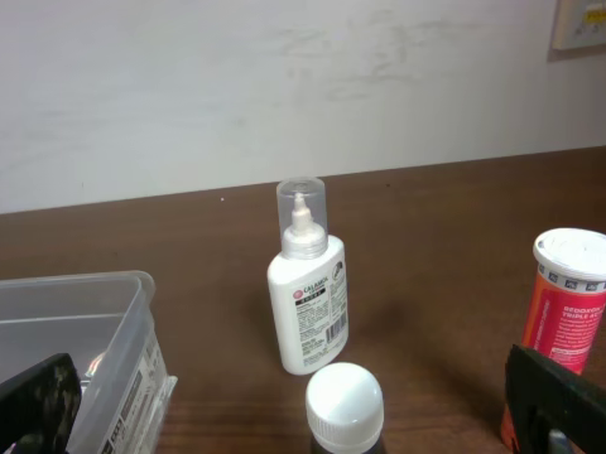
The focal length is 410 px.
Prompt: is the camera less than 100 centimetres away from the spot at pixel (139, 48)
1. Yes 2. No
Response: 1

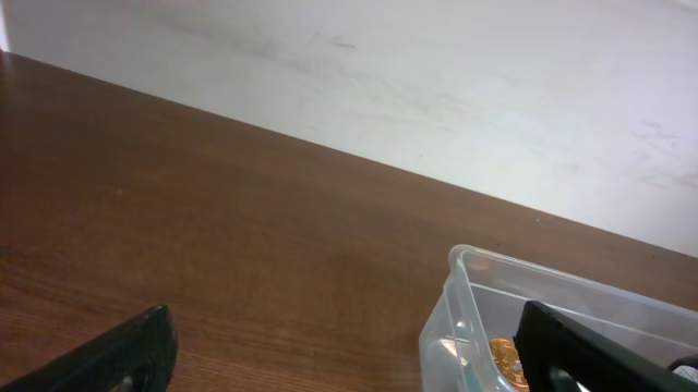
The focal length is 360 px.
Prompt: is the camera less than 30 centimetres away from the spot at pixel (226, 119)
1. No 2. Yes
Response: 1

